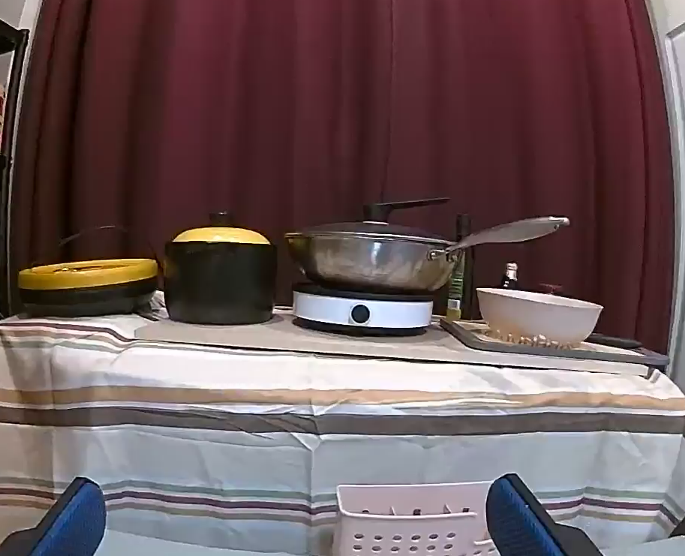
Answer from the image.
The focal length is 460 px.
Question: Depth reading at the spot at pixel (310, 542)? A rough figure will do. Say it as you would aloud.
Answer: Six hundred one millimetres.

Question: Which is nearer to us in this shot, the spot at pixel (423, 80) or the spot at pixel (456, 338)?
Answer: The spot at pixel (456, 338).

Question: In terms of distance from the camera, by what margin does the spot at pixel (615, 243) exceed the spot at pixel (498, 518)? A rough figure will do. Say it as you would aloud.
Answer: Nine hundred twenty millimetres.

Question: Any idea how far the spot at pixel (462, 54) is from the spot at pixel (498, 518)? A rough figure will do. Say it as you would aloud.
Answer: One thousand one hundred eighty-seven millimetres.

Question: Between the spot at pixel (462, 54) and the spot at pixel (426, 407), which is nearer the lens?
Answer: The spot at pixel (426, 407).

